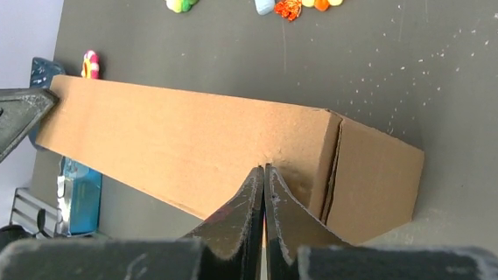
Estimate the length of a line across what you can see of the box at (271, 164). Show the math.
Real span ≈ 30.6 cm
Edges: (41, 127), (417, 188)
Span in the image = √((417 - 41)² + (188 - 127)²) = 381 px
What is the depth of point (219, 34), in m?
0.44
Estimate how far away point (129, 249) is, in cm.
3.3
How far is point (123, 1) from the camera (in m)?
0.58
